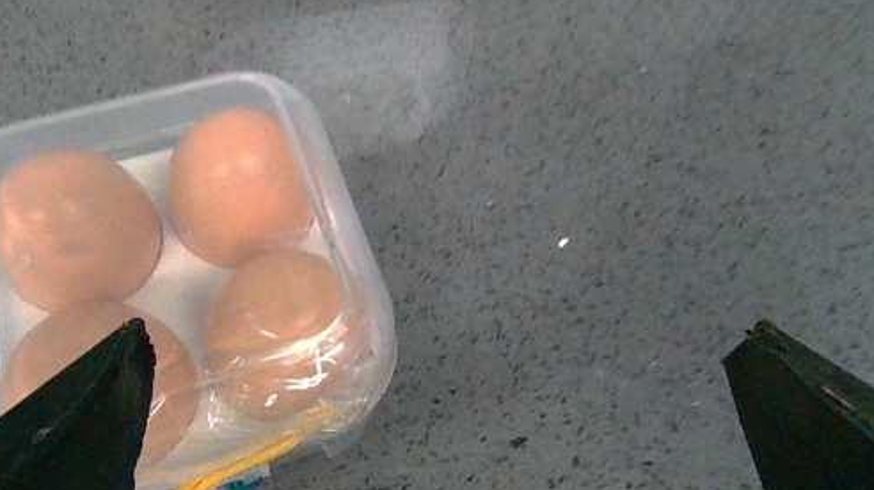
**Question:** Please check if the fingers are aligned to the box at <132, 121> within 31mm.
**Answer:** no

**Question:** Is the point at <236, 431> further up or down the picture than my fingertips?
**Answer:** In the picture, the point at <236, 431> appears further down.

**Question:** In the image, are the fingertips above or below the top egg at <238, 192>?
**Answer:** The fingertips appear below the top egg at <238, 192> in the image.

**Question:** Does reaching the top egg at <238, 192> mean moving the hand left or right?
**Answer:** Confirmed: left.

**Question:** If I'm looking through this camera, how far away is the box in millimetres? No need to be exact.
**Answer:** Close to 190mm.

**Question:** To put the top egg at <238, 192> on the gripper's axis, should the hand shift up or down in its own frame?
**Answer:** Move the gripper down.

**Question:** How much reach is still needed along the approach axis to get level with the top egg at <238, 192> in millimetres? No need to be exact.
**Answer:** Close to 81mm.

